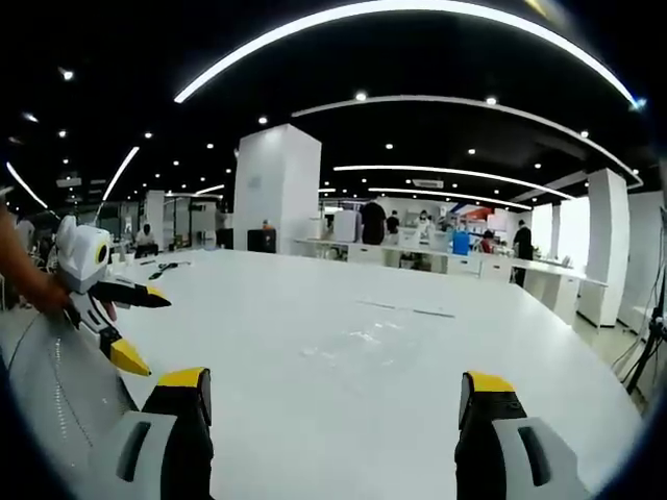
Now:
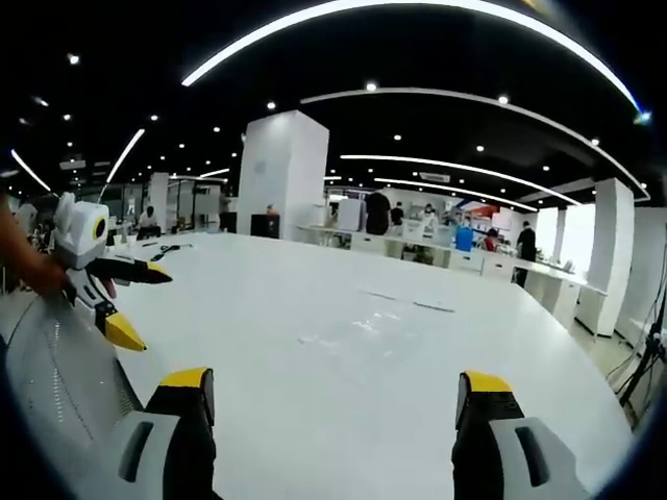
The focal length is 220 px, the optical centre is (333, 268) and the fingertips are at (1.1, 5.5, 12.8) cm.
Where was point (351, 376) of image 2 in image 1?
[353, 386]
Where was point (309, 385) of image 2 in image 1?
[311, 397]
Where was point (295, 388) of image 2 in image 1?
[297, 399]
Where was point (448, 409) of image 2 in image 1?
[450, 411]
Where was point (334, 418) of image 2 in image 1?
[337, 427]
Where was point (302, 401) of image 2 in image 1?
[305, 412]
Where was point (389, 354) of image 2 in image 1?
[390, 363]
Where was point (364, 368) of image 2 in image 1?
[366, 378]
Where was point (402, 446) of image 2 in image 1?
[406, 451]
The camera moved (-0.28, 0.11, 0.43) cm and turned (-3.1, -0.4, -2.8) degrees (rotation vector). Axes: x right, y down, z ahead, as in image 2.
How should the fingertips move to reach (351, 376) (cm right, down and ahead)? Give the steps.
Same point in image 1: (353, 386)
Lens distortion: too large to triangulate
Estimated depth ~ 28.3 cm
Right of the camera ~ 2.5 cm
Down from the camera ~ 15.2 cm
From the fingertips = (right, down, depth) - fingertips = (2.5, 15.2, 28.3) - (1.1, 5.5, 12.8) = (1.4, 9.7, 15.5) cm
Between the fingers? no
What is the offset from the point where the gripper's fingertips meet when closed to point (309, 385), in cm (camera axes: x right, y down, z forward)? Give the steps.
Same point in image 1: (311, 397)
Lens distortion: too large to triangulate
Estimated depth ~ 25.6 cm
Right of the camera ~ -3.2 cm
Down from the camera ~ 15.3 cm
From the fingertips = (right, down, depth) - fingertips = (-3.2, 15.3, 25.6) - (1.1, 5.5, 12.8) = (-4.3, 9.8, 12.8) cm
Between the fingers? no
